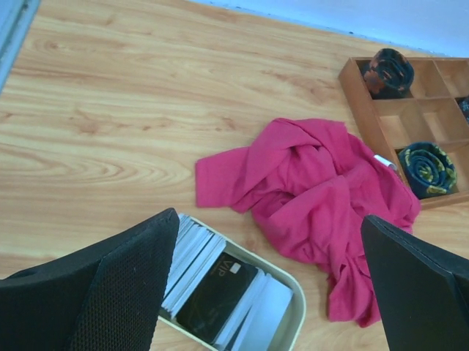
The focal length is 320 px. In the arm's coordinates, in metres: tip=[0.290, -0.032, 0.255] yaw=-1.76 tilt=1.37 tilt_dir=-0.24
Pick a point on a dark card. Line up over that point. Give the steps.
Dark card: at (212, 301)
Going straight down, the gripper lands at: (221, 288)
Gap right in the image ≈ -0.009 m
Gap up in the image ≈ -0.014 m
Image right, in the arm's axes = (cos(yaw), sin(yaw)) = (cos(-1.76), sin(-1.76)) = (-0.188, -0.982)
Image up, in the arm's axes = (-sin(yaw), cos(yaw)) = (0.982, -0.188)
Move = gap right × image right + gap up × image up = -0.009 × (-0.188, -0.982) + (-0.014) × (0.982, -0.188) = (-0.012, 0.011) m
Goal = tip + move = (0.290, -0.032) + (-0.012, 0.011) = (0.278, -0.021) m
Distance to move = √((-0.012)² + 0.011²) = 0.016 m
Lined up already (within 0.02 m)? 0.016 < 0.02, so yes
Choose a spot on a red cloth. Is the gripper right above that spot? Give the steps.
Red cloth: at (307, 177)
Going straight down, the gripper lands at: (221, 288)
Gap right in the image ≈ 0.091 m
Gap up in the image ≈ 0.133 m
Image right, in the arm's axes = (cos(yaw), sin(yaw)) = (cos(-1.76), sin(-1.76)) = (-0.188, -0.982)
Image up, in the arm's axes = (-sin(yaw), cos(yaw)) = (0.982, -0.188)
Move = gap right × image right + gap up × image up = 0.091 × (-0.188, -0.982) + 0.133 × (0.982, -0.188) = (0.113, -0.114) m
Goal = tip + move = (0.290, -0.032) + (0.113, -0.114) = (0.403, -0.146) m
Distance to move = √(0.113² + (-0.114)²) = 0.161 m
Lined up (within 0.02 m)? 0.161 ≥ 0.02, so no
